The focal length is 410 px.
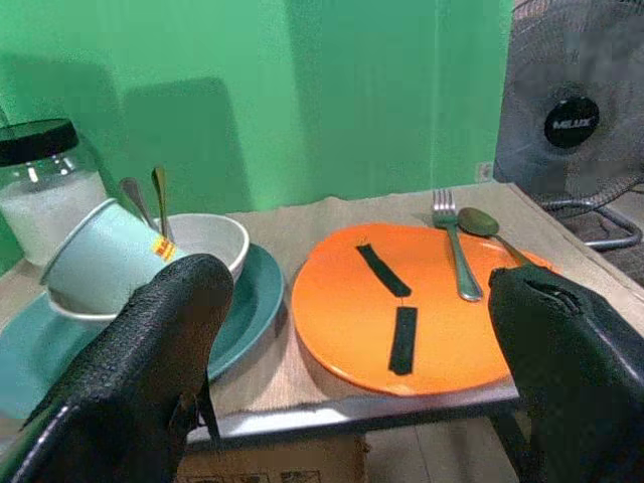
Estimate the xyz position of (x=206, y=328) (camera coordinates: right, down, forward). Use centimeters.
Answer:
(-2.5, 1.8, 8.7)

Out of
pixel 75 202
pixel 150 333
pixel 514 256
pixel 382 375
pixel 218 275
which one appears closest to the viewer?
pixel 150 333

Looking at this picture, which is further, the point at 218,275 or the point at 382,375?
the point at 382,375

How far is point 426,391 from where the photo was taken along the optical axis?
0.862ft

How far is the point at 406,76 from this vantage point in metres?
0.489

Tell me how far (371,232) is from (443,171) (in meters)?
0.169

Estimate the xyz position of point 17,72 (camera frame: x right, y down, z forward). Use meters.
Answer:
(-0.351, -0.194, 0.465)

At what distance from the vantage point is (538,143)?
0.800 metres

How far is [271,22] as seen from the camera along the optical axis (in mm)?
455

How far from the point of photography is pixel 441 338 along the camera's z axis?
30.7 centimetres

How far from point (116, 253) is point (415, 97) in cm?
38.2

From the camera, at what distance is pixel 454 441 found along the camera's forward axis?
890 millimetres

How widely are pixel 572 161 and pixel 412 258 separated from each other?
0.605 m

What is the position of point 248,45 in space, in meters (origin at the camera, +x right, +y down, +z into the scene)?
(-0.088, -0.225, 0.464)

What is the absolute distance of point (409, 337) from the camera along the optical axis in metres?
0.311

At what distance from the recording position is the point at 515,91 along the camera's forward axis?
2.535ft

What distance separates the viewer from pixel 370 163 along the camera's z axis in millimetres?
539

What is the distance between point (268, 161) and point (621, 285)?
40.0cm

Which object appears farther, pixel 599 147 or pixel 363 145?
pixel 599 147

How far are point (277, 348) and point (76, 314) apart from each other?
144 millimetres

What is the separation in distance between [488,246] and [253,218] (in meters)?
0.295

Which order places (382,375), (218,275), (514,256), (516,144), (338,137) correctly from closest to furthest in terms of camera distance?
(218,275)
(382,375)
(514,256)
(338,137)
(516,144)

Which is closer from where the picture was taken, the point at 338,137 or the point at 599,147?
the point at 338,137
